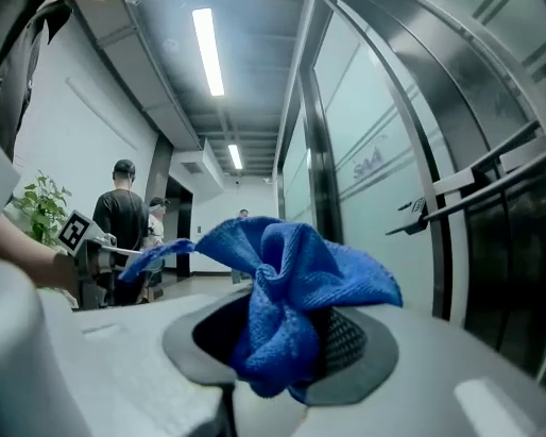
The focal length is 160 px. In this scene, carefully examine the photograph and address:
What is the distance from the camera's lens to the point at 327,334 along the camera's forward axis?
7.5 centimetres

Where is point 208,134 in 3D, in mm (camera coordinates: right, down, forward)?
(-1491, -1889, 3274)

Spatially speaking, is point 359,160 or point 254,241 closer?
point 254,241

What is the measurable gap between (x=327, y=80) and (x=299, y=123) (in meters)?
0.944

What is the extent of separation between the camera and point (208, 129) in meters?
3.129

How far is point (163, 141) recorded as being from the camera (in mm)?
2970

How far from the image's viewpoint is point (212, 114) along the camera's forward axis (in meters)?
2.720

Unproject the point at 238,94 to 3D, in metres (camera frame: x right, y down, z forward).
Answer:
(-0.629, -2.127, 2.304)

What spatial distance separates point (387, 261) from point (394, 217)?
16.2 cm

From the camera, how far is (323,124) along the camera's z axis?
37.69 inches

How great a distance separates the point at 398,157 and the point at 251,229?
56.3 cm

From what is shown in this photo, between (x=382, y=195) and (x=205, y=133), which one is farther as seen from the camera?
(x=205, y=133)

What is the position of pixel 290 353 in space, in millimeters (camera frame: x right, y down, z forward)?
(7, 65, 64)

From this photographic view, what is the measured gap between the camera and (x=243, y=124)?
121.83 inches

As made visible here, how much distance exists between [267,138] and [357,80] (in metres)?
3.320

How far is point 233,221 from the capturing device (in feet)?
0.340

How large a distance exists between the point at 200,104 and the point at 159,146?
1.339 m

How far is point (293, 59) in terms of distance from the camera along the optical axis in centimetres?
154.9

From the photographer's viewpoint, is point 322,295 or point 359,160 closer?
point 322,295

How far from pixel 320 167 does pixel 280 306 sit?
40.52 inches

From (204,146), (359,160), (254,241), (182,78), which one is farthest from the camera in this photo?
(204,146)

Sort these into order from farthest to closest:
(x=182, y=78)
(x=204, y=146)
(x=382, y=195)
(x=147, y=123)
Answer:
(x=204, y=146)
(x=147, y=123)
(x=182, y=78)
(x=382, y=195)

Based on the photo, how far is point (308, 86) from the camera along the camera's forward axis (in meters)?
1.108
